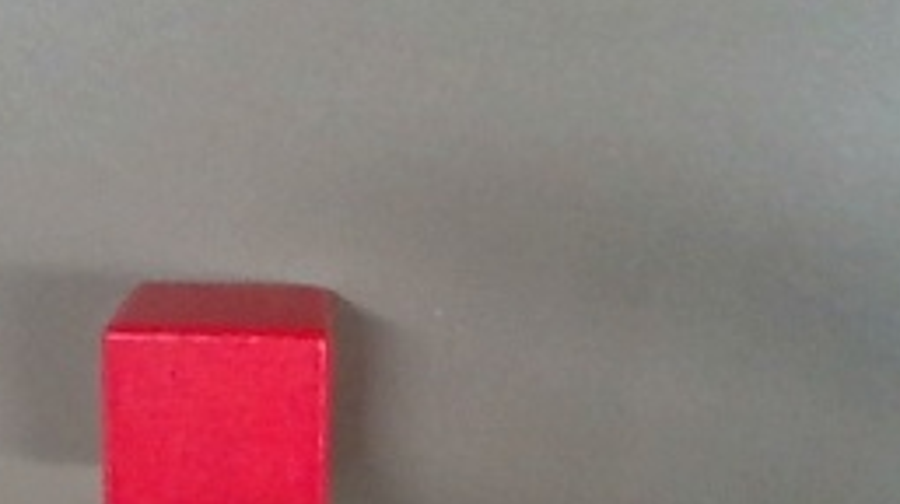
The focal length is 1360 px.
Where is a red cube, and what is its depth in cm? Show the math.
Position in the image: (218, 414)
Edge pixels: (99, 413), (334, 413)
Apparent size = 334 - 99 = 235 px
True size ≈ 5.2 cm
Depth = focal length * true size / apparent size = 1360 * 5.2 / 235 = 30.1 cm
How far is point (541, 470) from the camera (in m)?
0.350
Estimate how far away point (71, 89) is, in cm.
33.2
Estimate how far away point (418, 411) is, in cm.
34.8
